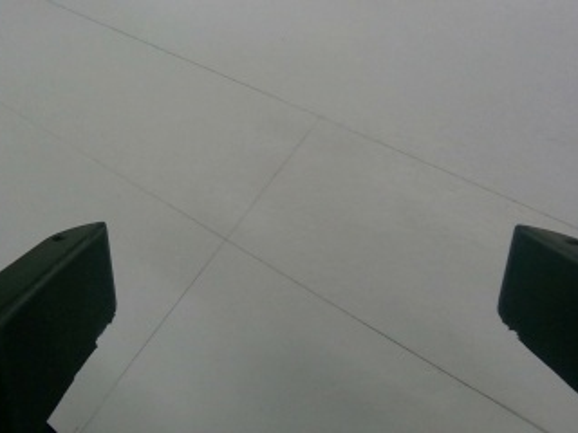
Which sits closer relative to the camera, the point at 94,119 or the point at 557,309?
the point at 557,309

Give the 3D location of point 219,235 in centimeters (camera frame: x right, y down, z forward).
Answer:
(-3.6, 1.0, 19.9)

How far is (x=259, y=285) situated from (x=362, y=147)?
97mm

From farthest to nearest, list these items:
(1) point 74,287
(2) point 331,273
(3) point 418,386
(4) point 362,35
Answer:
(4) point 362,35 > (2) point 331,273 > (3) point 418,386 > (1) point 74,287

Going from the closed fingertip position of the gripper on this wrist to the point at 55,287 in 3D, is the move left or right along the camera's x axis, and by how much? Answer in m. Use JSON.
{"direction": "left", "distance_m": 0.043}

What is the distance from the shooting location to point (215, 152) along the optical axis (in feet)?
0.74

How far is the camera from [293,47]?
262mm

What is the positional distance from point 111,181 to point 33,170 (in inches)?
2.01

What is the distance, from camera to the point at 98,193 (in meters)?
0.21

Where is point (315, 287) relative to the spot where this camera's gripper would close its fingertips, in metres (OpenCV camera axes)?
(0.009, 0.027, 0.072)

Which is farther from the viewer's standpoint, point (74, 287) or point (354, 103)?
point (354, 103)

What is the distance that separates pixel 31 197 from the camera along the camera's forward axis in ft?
0.71

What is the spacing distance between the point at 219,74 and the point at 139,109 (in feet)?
0.18

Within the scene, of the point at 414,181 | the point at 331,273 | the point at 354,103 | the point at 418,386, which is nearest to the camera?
the point at 418,386

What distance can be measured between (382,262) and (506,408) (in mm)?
75

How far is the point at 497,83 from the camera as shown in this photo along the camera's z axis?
23.8 centimetres

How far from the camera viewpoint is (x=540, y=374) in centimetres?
16.4

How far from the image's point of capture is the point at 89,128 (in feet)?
0.78

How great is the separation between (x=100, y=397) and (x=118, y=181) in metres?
0.11

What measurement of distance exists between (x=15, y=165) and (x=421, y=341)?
243 mm

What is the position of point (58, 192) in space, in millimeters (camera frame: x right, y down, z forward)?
(-131, -14, 216)

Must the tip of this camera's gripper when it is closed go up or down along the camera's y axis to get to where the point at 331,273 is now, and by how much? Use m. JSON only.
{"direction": "down", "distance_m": 0.021}

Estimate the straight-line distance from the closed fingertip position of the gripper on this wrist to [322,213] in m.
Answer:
0.09

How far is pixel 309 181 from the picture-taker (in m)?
0.21

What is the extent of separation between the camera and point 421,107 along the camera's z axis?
233 mm

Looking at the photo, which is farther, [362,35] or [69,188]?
[362,35]

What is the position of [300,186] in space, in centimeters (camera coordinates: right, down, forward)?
(0.6, -1.6, 21.1)
